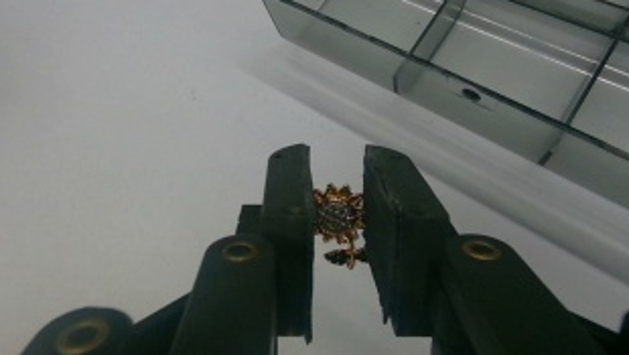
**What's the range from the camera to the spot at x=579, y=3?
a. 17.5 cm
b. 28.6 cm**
a

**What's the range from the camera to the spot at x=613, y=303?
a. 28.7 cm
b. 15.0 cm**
b

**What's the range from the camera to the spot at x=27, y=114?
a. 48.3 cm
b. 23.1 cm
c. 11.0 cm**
b

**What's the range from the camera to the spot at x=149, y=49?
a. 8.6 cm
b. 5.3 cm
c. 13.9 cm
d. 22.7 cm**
d

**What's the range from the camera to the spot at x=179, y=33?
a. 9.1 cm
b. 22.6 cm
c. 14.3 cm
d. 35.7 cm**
b

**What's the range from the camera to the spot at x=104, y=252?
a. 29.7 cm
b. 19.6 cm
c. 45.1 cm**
b

